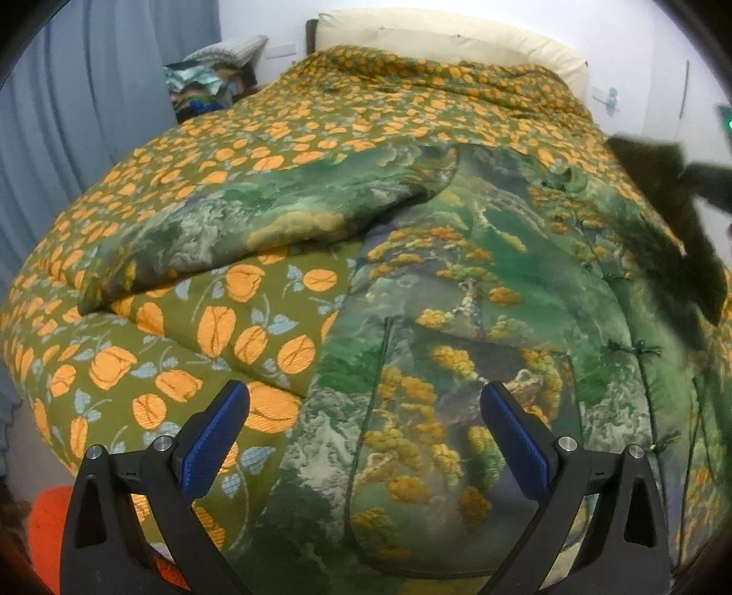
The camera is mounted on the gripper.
Input: Distance of the jacket at (457, 320) relative to the bed at (182, 182)?
Output: about 501 mm
Input: Please estimate how far the point at (509, 492) lies from the point at (322, 114).
Output: about 821 mm
Input: Distance from camera: which is greater, the bed at (182, 182) or the jacket at (457, 320)?
Output: the bed
Input: Would the point at (191, 228) be more than 500 mm from the camera in this shot?
Output: no
Input: Please estimate how far the point at (179, 321) lies from the point at (180, 221).
Output: about 117 mm
Input: Check which of the point at (179, 321) and the point at (206, 135) is farther from the camera.
Output: the point at (206, 135)
Input: the depth at the point at (180, 221)?
Output: about 251 mm
